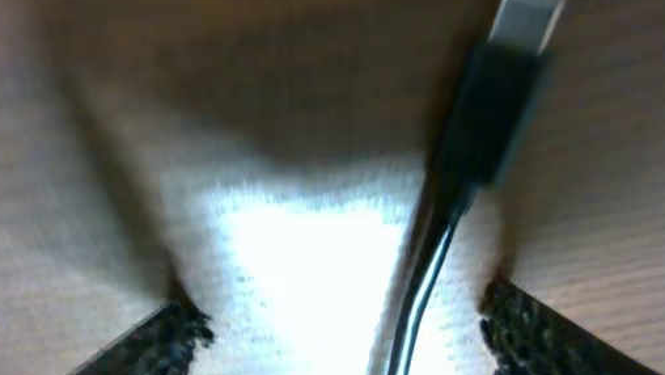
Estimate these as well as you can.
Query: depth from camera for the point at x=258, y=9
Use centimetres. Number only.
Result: 6.3
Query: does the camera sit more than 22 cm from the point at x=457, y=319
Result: No.
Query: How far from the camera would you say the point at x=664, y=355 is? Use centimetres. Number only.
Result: 10.8
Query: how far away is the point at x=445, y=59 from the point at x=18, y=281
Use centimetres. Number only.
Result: 9.7
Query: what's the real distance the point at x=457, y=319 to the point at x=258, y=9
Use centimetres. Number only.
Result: 7.9
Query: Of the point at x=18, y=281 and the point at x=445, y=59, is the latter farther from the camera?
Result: No.
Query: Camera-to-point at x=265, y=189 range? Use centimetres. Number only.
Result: 7.9
